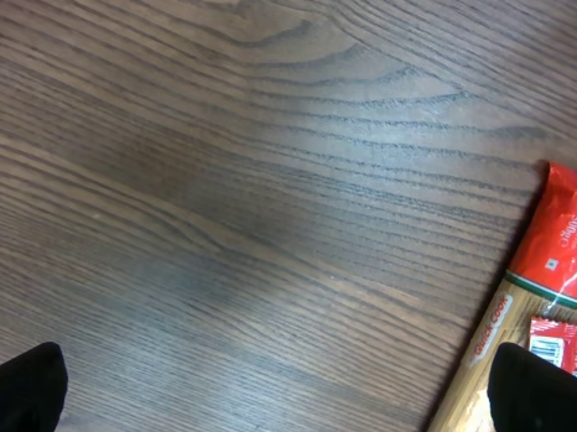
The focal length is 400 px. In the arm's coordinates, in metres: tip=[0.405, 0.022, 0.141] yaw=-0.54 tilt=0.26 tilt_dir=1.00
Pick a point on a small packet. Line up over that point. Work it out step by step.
Small packet: at (562, 342)
Where the gripper would land: (268, 232)
Gap right in the picture ≈ 0.159 m
Gap up in the picture ≈ -0.051 m
Picture right, in the arm's axes = (cos(yaw), sin(yaw)) = (cos(-0.54), sin(-0.54)) = (0.858, -0.514)
Picture up, in the arm's axes = (-sin(yaw), cos(yaw)) = (0.514, 0.858)
Move = gap right × picture right + gap up × picture up = 0.159 × (0.858, -0.514) + (-0.051) × (0.514, 0.858) = (0.110, -0.125) m
New position = tip + move = (0.405, 0.022) + (0.110, -0.125) = (0.515, -0.103) m
Length of the move = √(0.110² + (-0.125)²) = 0.167 m
Lined up before the move (within 0.02 m)? 0.167 ≥ 0.02, so no
